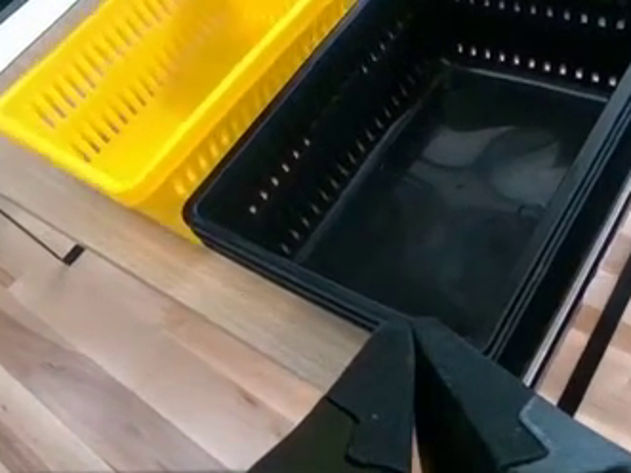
What's the distance to the black basket at (x=468, y=180) from the camera position? A rough figure will do.

237 millimetres

How much distance separates the camera from the point at (x=81, y=197)? A rough figure will do.

339 millimetres

From the camera's viewpoint, is the point at (x=313, y=329) closer in than the point at (x=84, y=319)?

Yep

If you stretched a string from the point at (x=307, y=454) straight to the black basket at (x=468, y=180), how long would it be? A rough figure will do.

192 millimetres

Compute the norm of the vector from the point at (x=84, y=319) to the point at (x=138, y=35). A rough figure will do.

265 millimetres

Tell me the distance from the viewpoint to the point at (x=138, y=35). A rough figure will do.

301 millimetres

